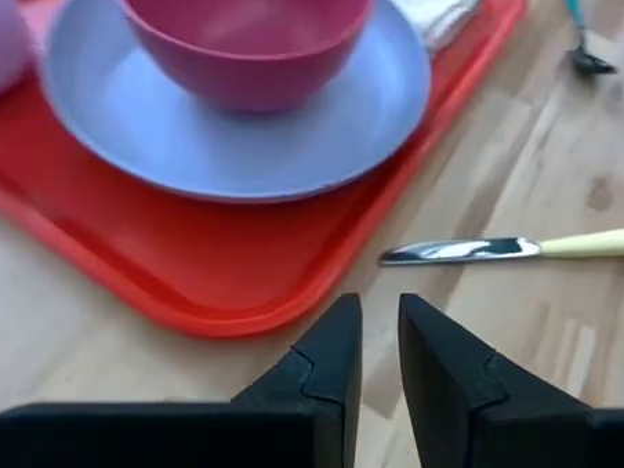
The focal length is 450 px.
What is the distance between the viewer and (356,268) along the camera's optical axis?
0.887 ft

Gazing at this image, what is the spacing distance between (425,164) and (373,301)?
0.115m

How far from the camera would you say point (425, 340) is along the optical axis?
0.078m

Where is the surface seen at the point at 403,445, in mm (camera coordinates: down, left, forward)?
(107, -46, 221)

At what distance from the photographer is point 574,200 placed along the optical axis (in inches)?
12.26

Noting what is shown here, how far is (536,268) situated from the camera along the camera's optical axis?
0.280 metres

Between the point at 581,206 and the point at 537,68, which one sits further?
the point at 537,68

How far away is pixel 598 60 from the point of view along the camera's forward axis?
39.3 cm

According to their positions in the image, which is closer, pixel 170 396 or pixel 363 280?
pixel 170 396

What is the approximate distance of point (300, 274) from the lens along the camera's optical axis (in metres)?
0.263

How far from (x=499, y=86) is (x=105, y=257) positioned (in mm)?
326

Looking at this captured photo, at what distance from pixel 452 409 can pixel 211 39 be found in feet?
1.043

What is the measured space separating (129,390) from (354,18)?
0.808 ft

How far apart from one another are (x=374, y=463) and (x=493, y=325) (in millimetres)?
105

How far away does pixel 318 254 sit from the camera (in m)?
0.270

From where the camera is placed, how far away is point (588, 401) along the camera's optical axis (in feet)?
0.779

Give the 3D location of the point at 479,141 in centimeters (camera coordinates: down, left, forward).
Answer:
(-7.1, -12.8, 33.4)

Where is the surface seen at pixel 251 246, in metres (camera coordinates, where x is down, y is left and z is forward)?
(0.008, 0.035, 0.270)

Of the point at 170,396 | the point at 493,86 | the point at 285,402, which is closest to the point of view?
the point at 285,402

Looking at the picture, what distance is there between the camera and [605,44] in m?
0.414

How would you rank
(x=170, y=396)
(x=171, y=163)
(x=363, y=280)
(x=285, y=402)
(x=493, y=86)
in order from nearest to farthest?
(x=285, y=402)
(x=170, y=396)
(x=363, y=280)
(x=171, y=163)
(x=493, y=86)

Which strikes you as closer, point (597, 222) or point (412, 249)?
point (412, 249)

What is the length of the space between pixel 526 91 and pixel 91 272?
0.353 meters
